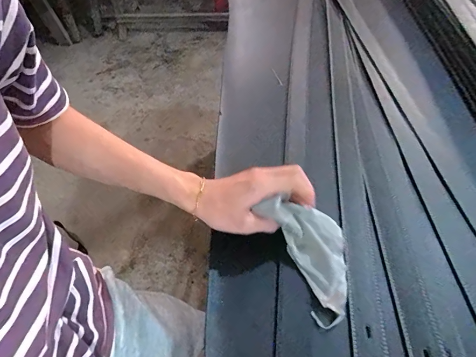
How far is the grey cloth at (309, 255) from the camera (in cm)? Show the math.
Edges: (272, 196), (342, 320)
Real span ~ 15.9 cm
Apparent span = sqrt((342 - 272)**2 + (320 - 196)**2) = 142 px
Focal length ~ 340 px
Distance = focal length * real span / apparent span = 340 * 15.9 / 142 = 38.1 cm
